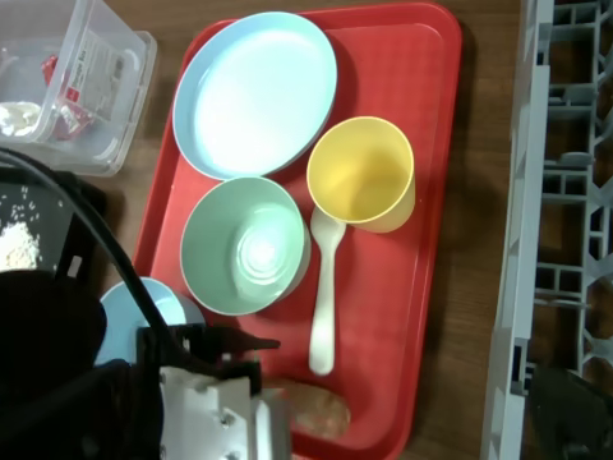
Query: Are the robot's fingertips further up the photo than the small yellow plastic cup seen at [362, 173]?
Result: No.
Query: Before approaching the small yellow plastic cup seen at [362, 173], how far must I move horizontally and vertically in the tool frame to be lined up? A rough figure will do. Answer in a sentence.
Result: Move 0.02 m right and 0.03 m down.
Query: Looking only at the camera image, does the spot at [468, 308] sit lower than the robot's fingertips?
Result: No.
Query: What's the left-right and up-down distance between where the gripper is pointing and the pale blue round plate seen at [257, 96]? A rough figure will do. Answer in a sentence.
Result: Shift 0.08 m left and 0.02 m up.
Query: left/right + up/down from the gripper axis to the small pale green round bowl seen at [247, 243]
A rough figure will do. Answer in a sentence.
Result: Go 0.08 m left and 0.10 m down.
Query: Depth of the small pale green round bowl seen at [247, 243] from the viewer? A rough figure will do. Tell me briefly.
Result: Depth: 0.39 m.
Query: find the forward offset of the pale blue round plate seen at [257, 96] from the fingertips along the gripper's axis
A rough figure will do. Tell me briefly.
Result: Approximately 0.38 m.
